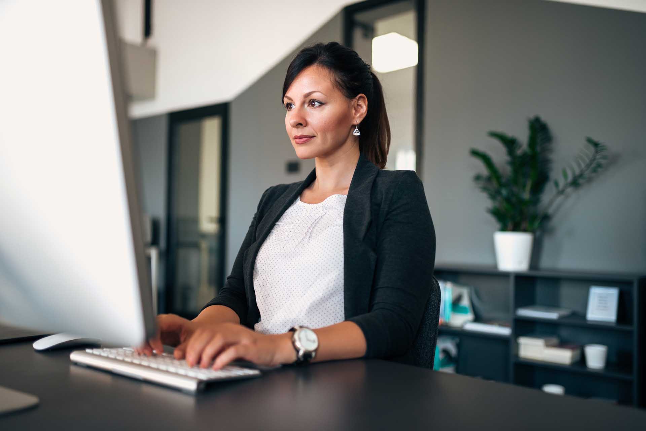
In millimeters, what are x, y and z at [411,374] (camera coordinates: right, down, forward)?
(128, 228, 763)

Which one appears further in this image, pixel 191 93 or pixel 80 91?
pixel 191 93

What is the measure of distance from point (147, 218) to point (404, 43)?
10.1 feet

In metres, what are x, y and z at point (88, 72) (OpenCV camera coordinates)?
(-0.20, -0.13, 0.46)

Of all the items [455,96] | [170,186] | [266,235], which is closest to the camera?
[266,235]

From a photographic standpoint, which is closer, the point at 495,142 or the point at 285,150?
the point at 495,142

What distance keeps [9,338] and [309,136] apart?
0.85 m

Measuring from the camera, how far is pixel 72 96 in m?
0.48

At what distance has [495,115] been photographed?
11.4ft

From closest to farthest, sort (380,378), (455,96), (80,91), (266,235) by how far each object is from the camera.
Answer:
(80,91), (380,378), (266,235), (455,96)

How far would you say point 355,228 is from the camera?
4.11ft

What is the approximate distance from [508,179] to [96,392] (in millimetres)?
2939

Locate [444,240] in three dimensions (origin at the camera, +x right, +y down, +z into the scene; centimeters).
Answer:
(84, 17, 367)

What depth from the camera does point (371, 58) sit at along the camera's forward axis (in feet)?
13.6

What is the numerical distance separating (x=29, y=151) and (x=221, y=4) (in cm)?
509

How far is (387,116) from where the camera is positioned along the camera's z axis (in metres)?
1.68

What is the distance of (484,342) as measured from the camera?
345cm

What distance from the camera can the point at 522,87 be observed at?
11.0 feet

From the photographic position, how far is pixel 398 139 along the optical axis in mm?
3906

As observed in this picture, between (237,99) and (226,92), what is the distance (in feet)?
0.57

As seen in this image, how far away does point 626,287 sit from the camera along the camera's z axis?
289cm

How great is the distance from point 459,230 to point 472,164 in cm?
45

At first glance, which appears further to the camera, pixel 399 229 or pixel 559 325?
pixel 559 325
